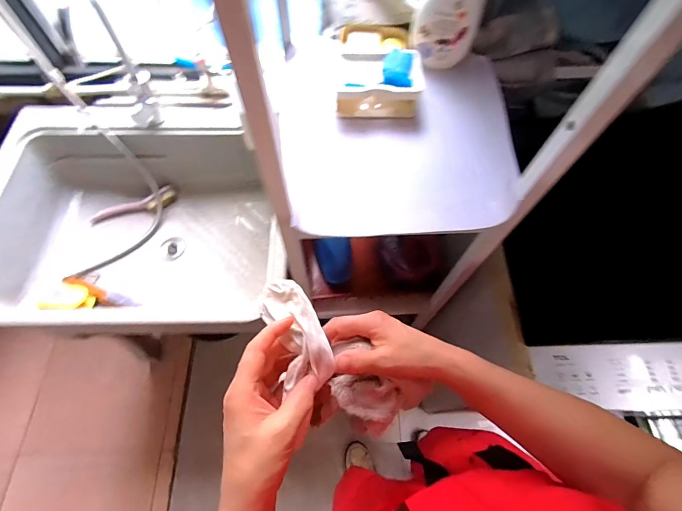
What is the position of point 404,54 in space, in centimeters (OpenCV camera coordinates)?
(10.4, -32.9, 55.9)

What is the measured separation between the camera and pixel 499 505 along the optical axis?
10.96 inches

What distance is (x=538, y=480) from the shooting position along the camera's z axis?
0.949ft

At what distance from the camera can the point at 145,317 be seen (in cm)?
81.0

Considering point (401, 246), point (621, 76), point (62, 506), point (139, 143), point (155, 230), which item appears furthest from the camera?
point (62, 506)

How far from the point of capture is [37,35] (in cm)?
80.0

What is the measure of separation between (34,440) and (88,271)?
2.889ft

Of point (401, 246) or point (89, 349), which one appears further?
point (89, 349)

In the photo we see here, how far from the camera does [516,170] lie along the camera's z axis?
528 millimetres

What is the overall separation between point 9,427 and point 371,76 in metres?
1.733

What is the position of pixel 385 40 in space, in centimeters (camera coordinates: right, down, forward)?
(8.2, -40.1, 63.8)

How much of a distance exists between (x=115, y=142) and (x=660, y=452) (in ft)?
3.628

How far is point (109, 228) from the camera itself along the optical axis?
3.035 ft

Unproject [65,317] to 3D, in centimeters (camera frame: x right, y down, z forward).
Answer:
(-57.4, 12.9, 71.2)

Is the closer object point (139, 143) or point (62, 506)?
point (139, 143)

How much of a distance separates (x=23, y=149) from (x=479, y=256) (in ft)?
3.589

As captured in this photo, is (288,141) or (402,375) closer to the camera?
(402,375)

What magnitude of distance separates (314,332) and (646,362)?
1.762 ft

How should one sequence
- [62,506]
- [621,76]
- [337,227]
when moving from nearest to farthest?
1. [621,76]
2. [337,227]
3. [62,506]

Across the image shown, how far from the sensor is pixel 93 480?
1256mm

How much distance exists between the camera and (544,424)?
316mm

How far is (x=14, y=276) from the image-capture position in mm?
807

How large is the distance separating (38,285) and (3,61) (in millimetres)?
550
